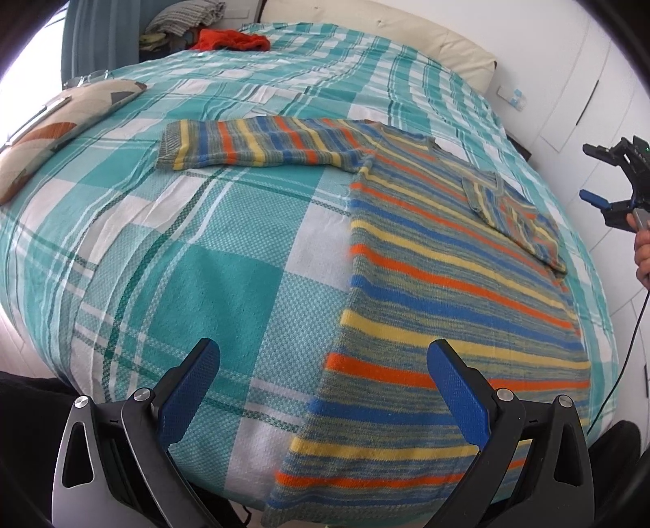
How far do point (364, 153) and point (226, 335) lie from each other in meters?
0.25

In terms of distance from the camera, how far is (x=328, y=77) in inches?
22.05

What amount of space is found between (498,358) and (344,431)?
0.453 feet

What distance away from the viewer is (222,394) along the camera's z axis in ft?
0.40

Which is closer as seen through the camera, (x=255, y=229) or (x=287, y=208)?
(x=255, y=229)

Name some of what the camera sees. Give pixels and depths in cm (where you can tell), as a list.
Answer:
- patterned cushion (53,130)
- small sweater (447,284): 18.8 cm
- cream headboard (386,24)
- red garment (231,41)
- teal checked bedspread (202,264): 15.2 cm

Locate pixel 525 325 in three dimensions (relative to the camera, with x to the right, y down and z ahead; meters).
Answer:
(0.204, 0.056, 0.184)

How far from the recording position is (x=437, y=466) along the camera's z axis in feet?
0.38

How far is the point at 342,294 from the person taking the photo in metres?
0.16

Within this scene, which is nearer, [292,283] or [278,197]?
[292,283]

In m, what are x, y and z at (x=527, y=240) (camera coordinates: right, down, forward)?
(0.312, -0.044, 0.282)

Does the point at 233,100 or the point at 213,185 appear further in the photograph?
the point at 233,100

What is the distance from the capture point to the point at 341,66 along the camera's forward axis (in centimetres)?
83.0

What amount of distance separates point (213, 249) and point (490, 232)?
298 millimetres

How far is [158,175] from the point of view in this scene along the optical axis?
0.638 feet

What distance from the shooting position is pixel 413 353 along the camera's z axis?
0.495 ft

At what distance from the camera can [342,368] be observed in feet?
0.44

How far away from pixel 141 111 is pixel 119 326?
384 mm
